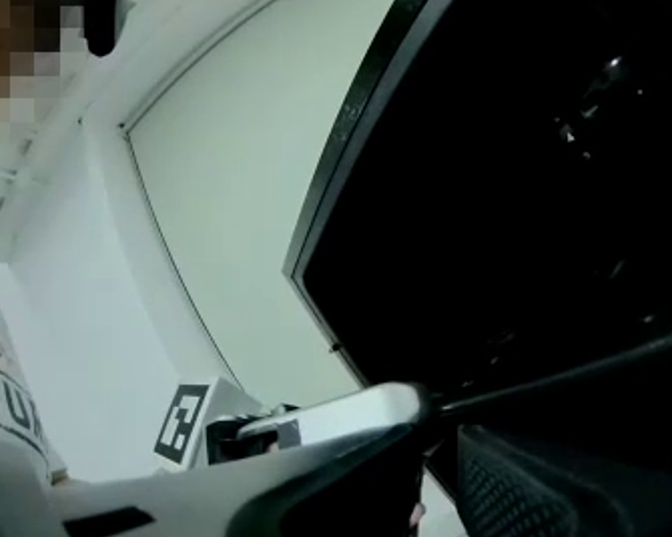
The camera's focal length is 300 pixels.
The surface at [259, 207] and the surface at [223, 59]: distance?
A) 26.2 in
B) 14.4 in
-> A) 26.2 in
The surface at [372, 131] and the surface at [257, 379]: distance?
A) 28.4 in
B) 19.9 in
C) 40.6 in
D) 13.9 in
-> C) 40.6 in
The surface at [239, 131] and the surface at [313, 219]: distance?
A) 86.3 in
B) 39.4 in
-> B) 39.4 in
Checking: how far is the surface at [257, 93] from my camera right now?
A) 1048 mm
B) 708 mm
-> A) 1048 mm
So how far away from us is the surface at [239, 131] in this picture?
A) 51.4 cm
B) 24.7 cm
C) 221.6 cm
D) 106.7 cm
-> D) 106.7 cm
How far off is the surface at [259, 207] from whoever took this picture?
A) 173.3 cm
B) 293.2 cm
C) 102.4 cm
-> C) 102.4 cm
